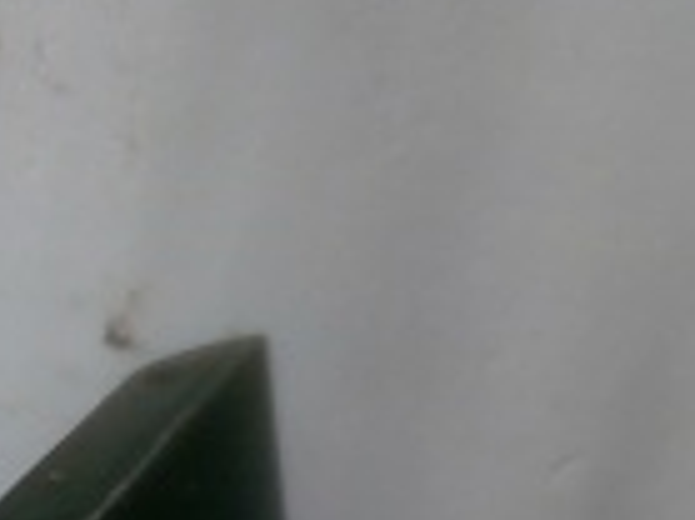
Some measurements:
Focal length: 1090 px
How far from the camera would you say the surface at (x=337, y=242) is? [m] 0.23 metres
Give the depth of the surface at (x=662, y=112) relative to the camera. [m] 0.21 metres
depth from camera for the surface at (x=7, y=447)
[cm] 25 centimetres
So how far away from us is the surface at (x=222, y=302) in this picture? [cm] 23 centimetres
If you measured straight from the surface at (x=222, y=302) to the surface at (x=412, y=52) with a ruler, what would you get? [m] 0.06 metres
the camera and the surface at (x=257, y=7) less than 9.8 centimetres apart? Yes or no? no
